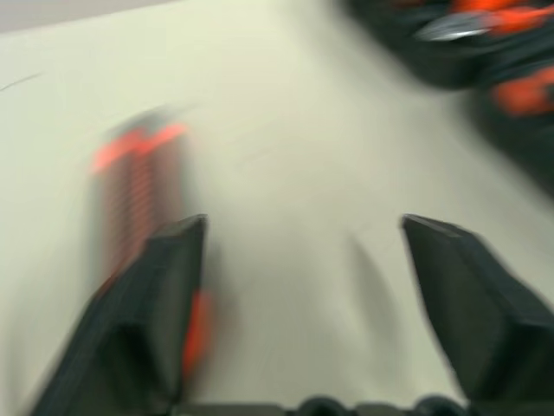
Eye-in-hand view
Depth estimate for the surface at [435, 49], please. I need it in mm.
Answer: 201 mm.
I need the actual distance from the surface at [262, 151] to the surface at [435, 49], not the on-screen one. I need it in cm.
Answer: 12.1 cm.
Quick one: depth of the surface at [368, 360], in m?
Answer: 0.125 m.
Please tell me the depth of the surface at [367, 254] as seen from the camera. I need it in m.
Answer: 0.150 m.
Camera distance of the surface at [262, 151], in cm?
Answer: 18.3 cm.
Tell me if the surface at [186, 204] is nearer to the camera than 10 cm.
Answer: No.
